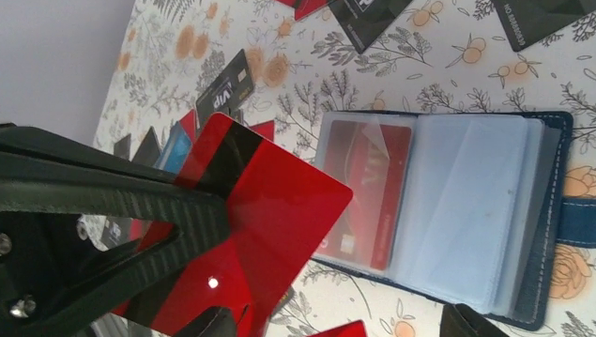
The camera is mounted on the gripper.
<question>Point (249,273) and point (404,125): how much farther off is the second one?</question>
<answer>approximately 8.8 cm</answer>
<question>quick q: point (330,326) farther from cam than point (213,70)? True or false?</question>
<answer>false</answer>
<question>Distance from point (213,70) to point (404,125)?</question>
<answer>approximately 25.6 cm</answer>
<question>Tell me if point (13,160) is nearer to the camera than 18 cm. True or false?</question>
<answer>true</answer>
<question>Point (45,260) — depth?</question>
<answer>approximately 13.6 cm</answer>
<question>How far into the scene is point (542,121), counting from the camera?</question>
<answer>approximately 18.2 cm</answer>
